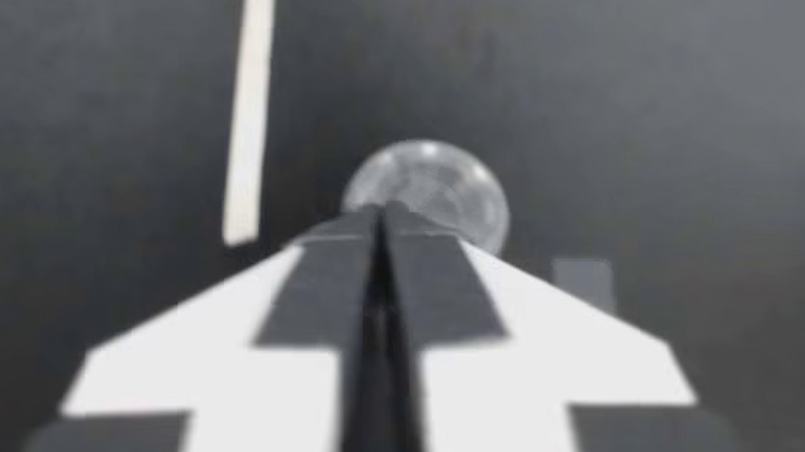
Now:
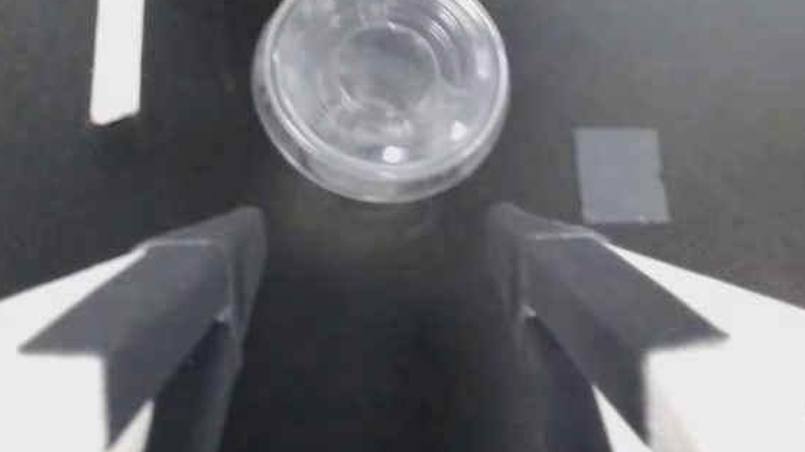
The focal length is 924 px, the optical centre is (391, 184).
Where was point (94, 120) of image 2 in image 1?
[226, 243]
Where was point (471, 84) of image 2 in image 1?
[481, 224]
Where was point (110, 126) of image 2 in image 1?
[238, 247]
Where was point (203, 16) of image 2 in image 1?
[299, 174]
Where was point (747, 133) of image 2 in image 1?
[672, 264]
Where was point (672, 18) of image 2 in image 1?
[620, 184]
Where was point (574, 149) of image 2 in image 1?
[551, 271]
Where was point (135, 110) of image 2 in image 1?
[254, 237]
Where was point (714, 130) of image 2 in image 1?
[648, 262]
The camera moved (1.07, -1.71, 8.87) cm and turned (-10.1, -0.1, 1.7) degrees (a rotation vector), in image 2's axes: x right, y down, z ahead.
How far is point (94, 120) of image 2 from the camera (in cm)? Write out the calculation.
Same point in image 1: (226, 243)
Lens distortion: small
Without the rotation = (226, 243) rotated by (10.1, 0.1, -1.7) degrees = (226, 85)
Shift in x = 226 - 94 = 132 px
Pixels from centre = 226 - 391 = -165 px
Depth = (focal length × move right - pixels from centre × move ahead) / shift = (924 × 1.07 - (-165) × 8.87) / 132 = (988.68 - (-1463.55)) / 132 = 2452.23 / 132 = 18.6 cm
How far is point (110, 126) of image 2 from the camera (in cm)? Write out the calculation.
Same point in image 1: (238, 247)
Lens distortion: small
Without the rotation = (238, 247) rotated by (10.1, 0.1, -1.7) degrees = (239, 88)
Shift in x = 239 - 110 = 129 px
Pixels from centre = 239 - 391 = -152 px
Depth = (focal length × move right - pixels from centre × move ahead) / shift = (924 × 1.07 - (-152) × 8.87) / 129 = (988.68 - (-1348.24)) / 129 = 2336.92 / 129 = 18.1 cm
